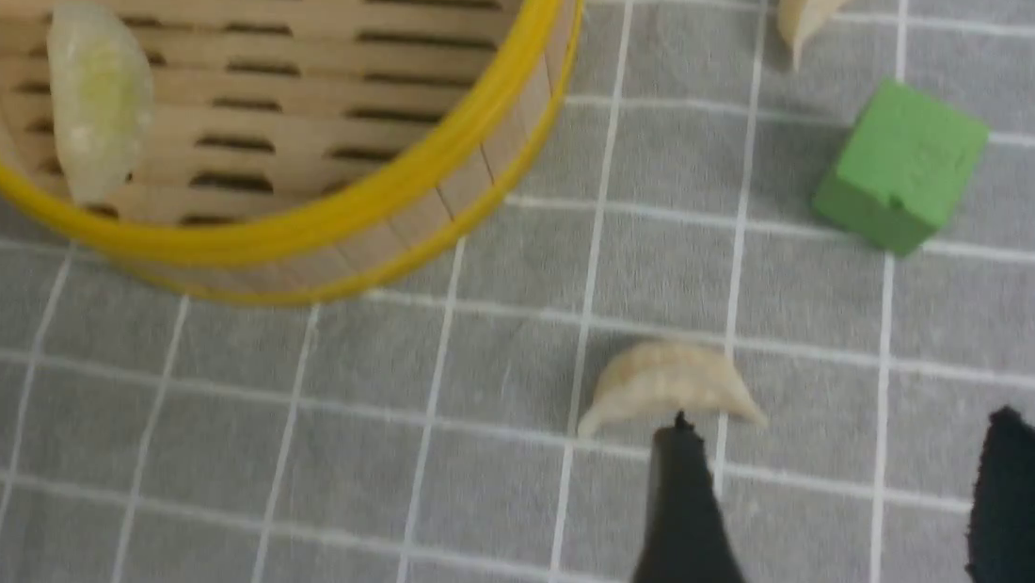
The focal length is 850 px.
Asked to hand over the right-hand one of the two as seen in the picture, which would you give, the green cube near <894, 185> or the pale green dumpling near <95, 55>?
the green cube
After img = np.fliplr(img), which side of the pale green dumpling is the green cube near <894, 185> on, right or left?
left
